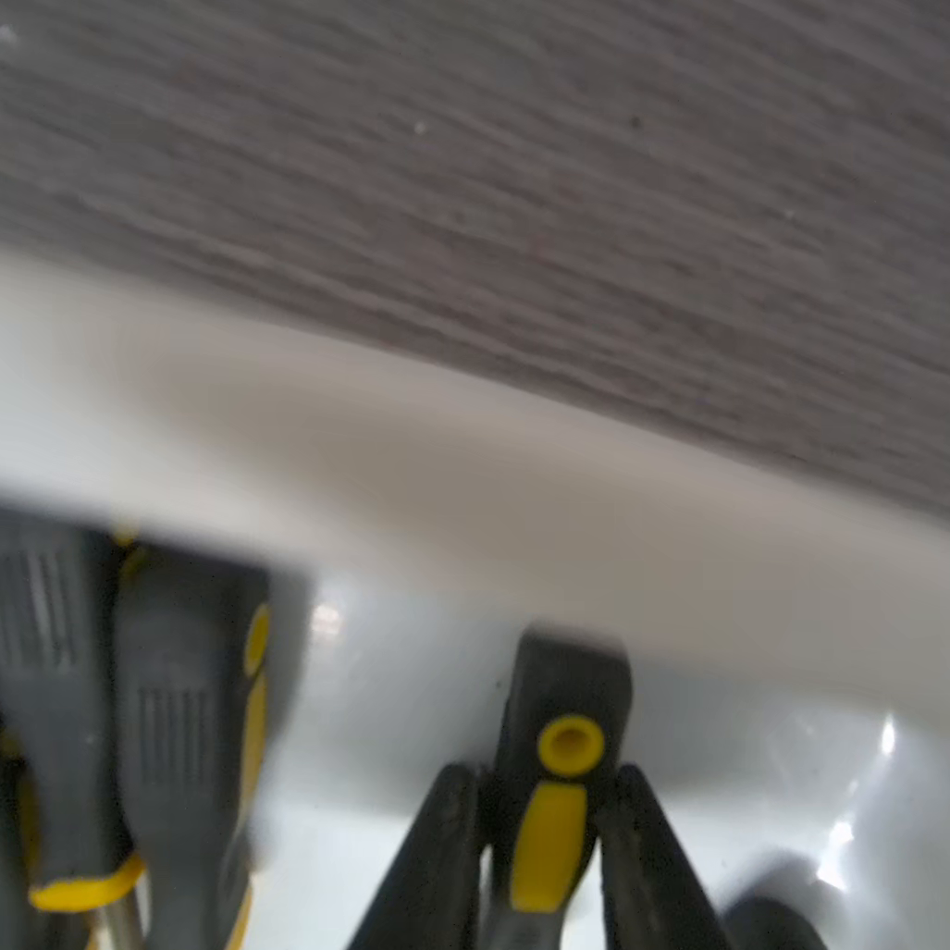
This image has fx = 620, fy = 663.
[request] Compute the distance from the fingertips to the file near (567, 697).
[reply] 2.5 centimeters
